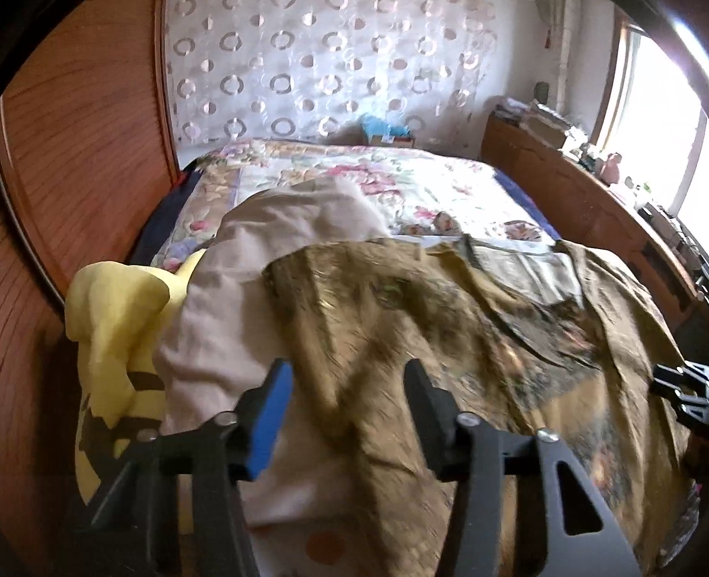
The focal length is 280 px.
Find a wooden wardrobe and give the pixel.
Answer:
(82, 142)

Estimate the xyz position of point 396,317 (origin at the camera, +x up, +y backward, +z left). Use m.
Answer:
(-0.017, -0.169, -0.025)

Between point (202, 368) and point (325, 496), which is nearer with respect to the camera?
point (325, 496)

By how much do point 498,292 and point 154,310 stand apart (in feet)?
1.177

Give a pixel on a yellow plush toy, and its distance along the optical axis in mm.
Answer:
[114,319], 213 mm

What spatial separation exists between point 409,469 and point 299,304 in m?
0.108

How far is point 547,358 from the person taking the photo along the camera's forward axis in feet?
0.620

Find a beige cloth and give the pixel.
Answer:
[244, 284]

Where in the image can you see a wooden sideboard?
(580, 193)

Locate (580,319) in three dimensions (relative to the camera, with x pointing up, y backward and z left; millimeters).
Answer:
(-30, -220, -235)

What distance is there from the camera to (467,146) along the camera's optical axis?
1884 millimetres

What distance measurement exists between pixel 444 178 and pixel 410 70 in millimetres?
1061

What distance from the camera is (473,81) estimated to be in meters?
1.478

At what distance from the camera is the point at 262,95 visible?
1.397 metres

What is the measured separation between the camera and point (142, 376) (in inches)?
8.92

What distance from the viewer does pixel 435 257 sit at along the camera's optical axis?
260mm

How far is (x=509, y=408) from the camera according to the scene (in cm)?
14.9

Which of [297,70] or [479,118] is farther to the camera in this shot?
[479,118]

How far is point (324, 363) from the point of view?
0.465 feet

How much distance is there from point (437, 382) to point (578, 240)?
5.494ft

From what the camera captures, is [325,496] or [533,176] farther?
[533,176]

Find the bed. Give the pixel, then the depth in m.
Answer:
(444, 183), 1.026 m
